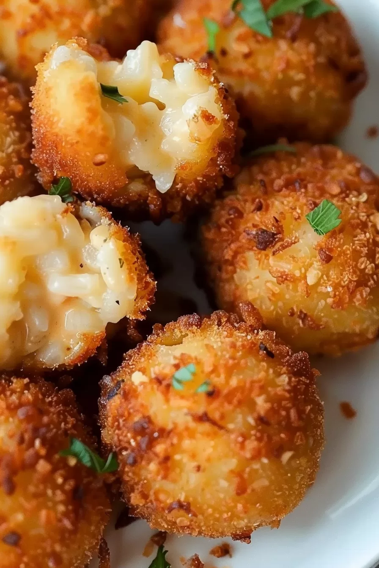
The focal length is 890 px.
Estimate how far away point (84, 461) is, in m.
0.172
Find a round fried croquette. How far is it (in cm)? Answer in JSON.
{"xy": [214, 425], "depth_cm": 16.6}
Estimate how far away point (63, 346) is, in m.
0.178
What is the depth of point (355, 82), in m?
0.209
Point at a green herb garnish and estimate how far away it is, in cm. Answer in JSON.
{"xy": [90, 457], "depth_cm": 17.2}
